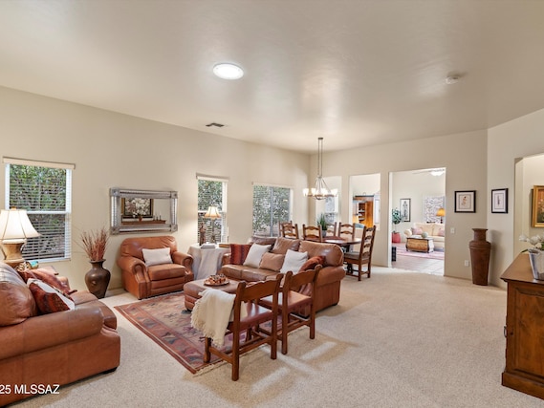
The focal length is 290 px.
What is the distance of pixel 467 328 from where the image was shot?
3481mm

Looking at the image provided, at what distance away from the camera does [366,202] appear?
11.2 m

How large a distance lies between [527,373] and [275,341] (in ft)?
6.83

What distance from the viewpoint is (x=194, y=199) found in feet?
20.3

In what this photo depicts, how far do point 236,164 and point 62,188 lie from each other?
336cm

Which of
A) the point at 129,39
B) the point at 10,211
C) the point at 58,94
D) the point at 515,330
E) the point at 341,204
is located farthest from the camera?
the point at 341,204

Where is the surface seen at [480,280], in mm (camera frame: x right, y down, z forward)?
(3905, 1432, 5348)

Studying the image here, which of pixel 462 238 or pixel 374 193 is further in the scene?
pixel 374 193

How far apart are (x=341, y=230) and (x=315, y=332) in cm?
445

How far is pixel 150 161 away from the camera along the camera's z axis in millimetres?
5577

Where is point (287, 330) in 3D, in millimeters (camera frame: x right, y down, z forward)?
(156, 1251, 2900)

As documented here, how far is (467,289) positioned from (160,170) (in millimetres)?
6059

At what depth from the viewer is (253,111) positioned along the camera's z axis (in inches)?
190

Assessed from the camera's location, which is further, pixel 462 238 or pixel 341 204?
pixel 341 204

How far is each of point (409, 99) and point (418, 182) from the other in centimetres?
855

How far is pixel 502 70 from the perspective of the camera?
10.4 ft

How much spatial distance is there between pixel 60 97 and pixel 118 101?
0.81 m

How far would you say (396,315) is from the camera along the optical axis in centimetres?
391

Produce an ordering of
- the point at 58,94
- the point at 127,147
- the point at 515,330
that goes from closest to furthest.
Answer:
the point at 515,330
the point at 58,94
the point at 127,147

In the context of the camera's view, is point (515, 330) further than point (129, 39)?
No

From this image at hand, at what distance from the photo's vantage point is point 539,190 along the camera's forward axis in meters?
5.40

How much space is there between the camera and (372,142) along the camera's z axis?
701 centimetres

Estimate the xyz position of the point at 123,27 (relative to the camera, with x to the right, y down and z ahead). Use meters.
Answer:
(-1.29, -1.55, 2.61)
